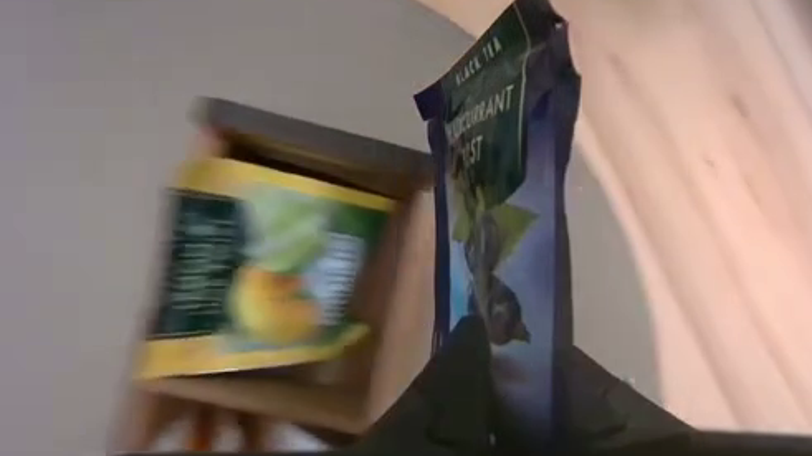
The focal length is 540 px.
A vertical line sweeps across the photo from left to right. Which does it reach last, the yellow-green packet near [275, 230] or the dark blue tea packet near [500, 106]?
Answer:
the dark blue tea packet
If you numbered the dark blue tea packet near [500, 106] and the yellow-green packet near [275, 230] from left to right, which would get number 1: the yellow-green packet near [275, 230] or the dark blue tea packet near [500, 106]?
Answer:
the yellow-green packet
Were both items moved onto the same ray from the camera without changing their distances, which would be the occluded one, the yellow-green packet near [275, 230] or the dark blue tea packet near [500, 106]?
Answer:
the yellow-green packet
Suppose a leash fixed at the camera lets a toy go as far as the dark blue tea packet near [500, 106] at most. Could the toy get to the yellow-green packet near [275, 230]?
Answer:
no
